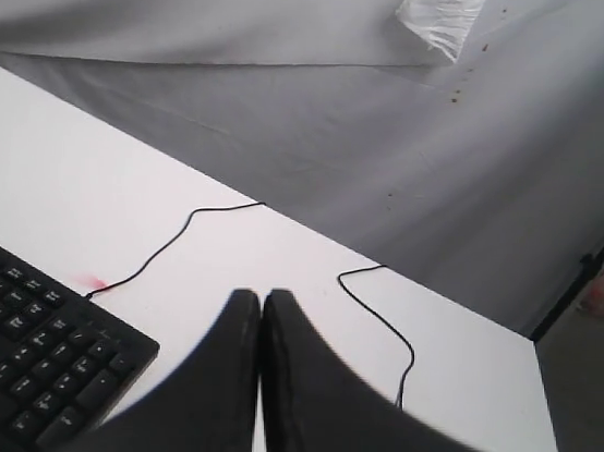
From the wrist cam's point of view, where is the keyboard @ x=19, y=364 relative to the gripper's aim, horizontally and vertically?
About 0.162 m to the left and 0.161 m down.

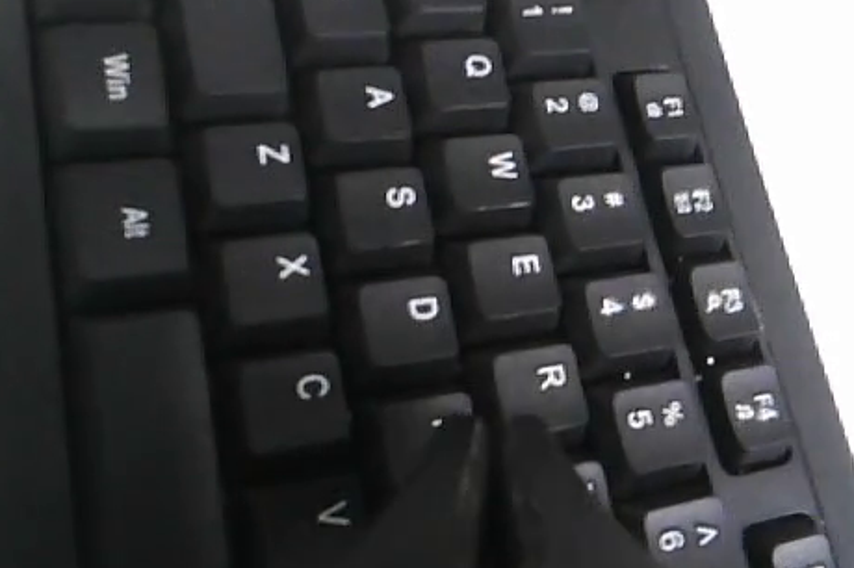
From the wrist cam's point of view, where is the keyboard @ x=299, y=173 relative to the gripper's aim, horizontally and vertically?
About 0.030 m to the left and 0.037 m up.

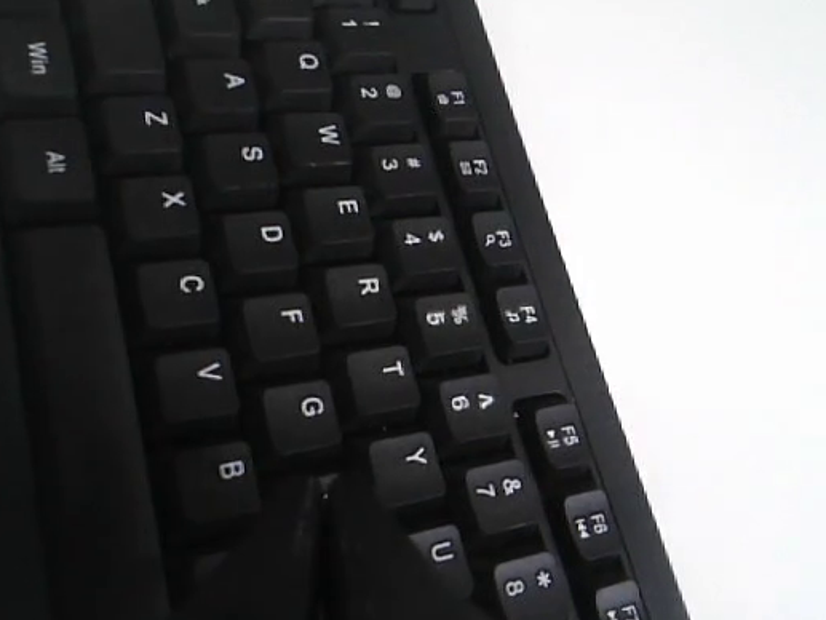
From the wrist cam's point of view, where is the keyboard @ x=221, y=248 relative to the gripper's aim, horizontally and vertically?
About 0.020 m to the left and 0.037 m up.

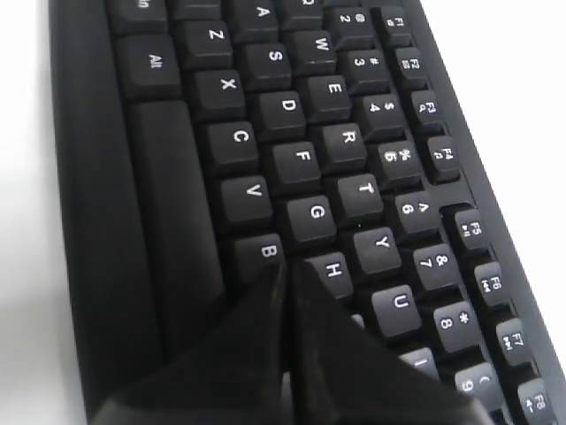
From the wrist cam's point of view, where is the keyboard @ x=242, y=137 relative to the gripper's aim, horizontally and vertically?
About 0.014 m to the left and 0.042 m up.

